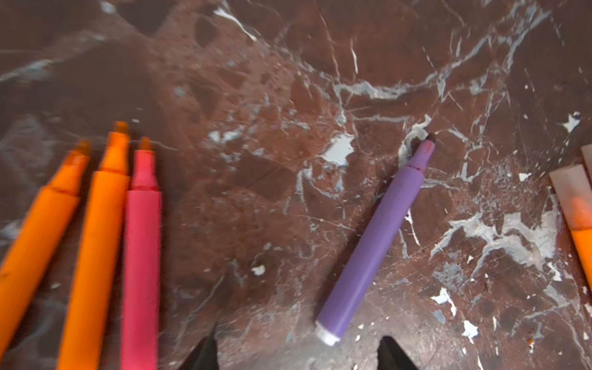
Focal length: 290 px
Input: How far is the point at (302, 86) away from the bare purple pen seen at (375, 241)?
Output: ~3.6 inches
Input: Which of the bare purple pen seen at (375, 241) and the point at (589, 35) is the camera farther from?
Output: the point at (589, 35)
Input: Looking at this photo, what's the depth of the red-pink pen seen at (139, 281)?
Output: ~5.4 inches
